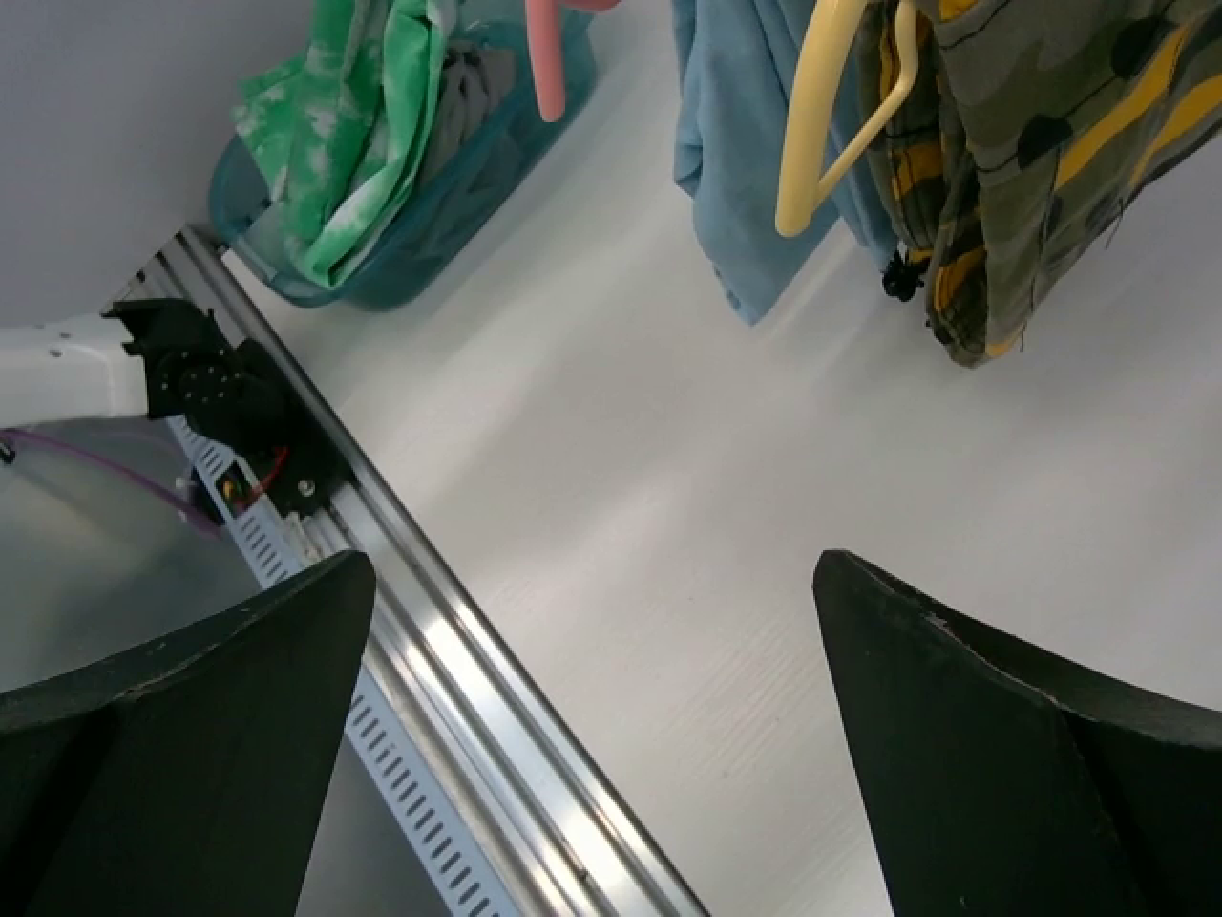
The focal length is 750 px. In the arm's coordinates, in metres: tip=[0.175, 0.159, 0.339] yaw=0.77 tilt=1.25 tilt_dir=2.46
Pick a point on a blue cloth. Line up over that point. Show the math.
Blue cloth: at (739, 46)
Going straight down, the gripper lands at: (789, 684)
Error right in the image ≈ 0.029 m (measured parallel to the ground, though from here the point appears left of the landing spot)
Error up in the image ≈ 0.212 m
Image right, in the arm's axes = (cos(yaw), sin(yaw)) = (cos(0.77), sin(0.77)) = (0.718, 0.696)
Image up, in the arm's axes = (-sin(yaw), cos(yaw)) = (-0.696, 0.718)
Move = error right * image right + error up * image up = 0.029 * (0.718, 0.696) + 0.212 * (-0.696, 0.718) = (-0.127, 0.172) m
New position = tip + move = (0.175, 0.159) + (-0.127, 0.172) = (0.048, 0.331) m
Distance to move = sqrt((-0.127)^2 + 0.172^2) = 0.214 m
Already lined up (within 0.02 m)? 0.214 >= 0.02, so no
